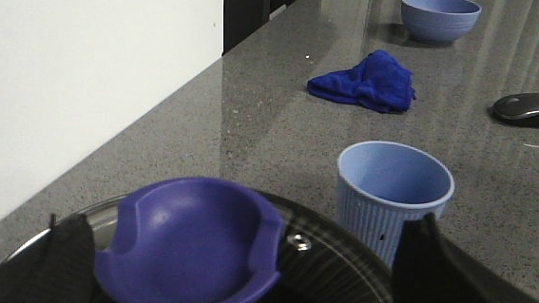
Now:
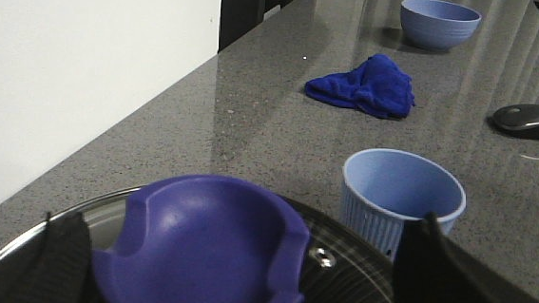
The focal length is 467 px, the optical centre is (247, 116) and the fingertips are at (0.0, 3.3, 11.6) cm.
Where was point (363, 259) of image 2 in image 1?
[338, 242]
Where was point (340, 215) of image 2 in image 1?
[337, 204]
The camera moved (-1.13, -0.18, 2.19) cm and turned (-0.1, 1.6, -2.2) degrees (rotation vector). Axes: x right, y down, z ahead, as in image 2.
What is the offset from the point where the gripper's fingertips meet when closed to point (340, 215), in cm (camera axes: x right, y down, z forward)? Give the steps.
Match in image 1: (337, 204)
Lens distortion: small
Corrected for the turn = (337, 204) rotated by (0.1, -1.6, 2.2) degrees = (320, 206)
Shift in x = 320 - 340 = -20 px
Pixels from centre = 320 - 247 = 73 px
Depth = (focal length * move right - pixels from centre * move ahead) / shift = (467 * (-1.13) - 73 * 2.19) / (-20) = (-527.71 - 159.87) / (-20) = -687.58 / (-20) = 34.4 cm
Right of the camera = (x - centre x) * depth / focal length = (340 - 247) * 34.4 / 467 = 6.9 cm
Down from the camera = (y - centre y) * depth / focal length = (215 - 116) * 34.4 / 467 = 7.3 cm
Offset = (right, down, depth) - fingertips = (6.9, 7.3, 34.4) - (0.0, 3.3, 11.6) = (6.9, 4.0, 22.8) cm
Would the fingertips close on that exact spot? no
